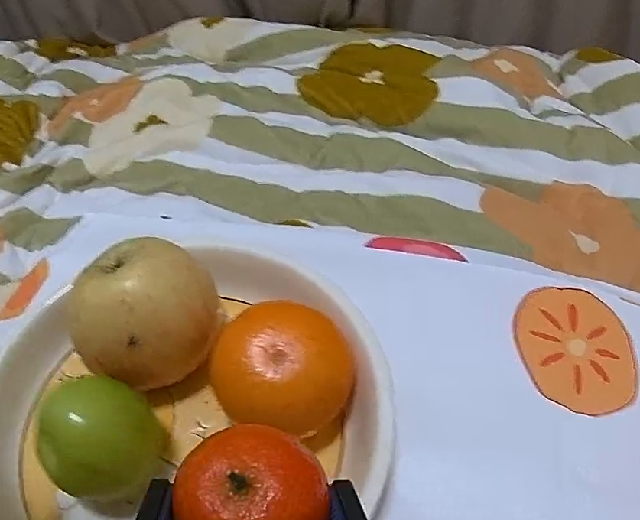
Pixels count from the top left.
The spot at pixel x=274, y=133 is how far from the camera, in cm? 71.4
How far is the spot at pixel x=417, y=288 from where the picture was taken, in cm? 26.1
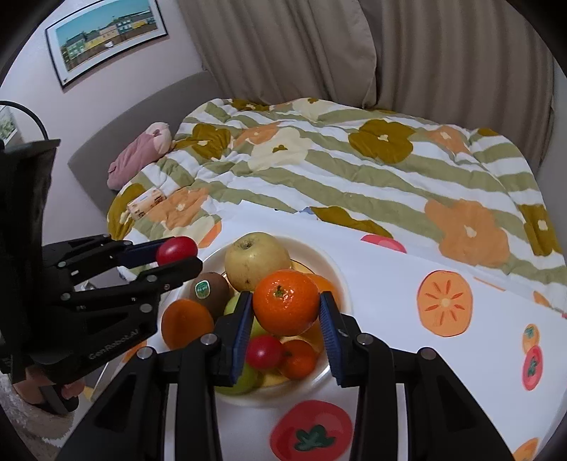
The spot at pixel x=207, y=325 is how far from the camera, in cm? 18.2
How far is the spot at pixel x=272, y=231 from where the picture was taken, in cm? 32.0
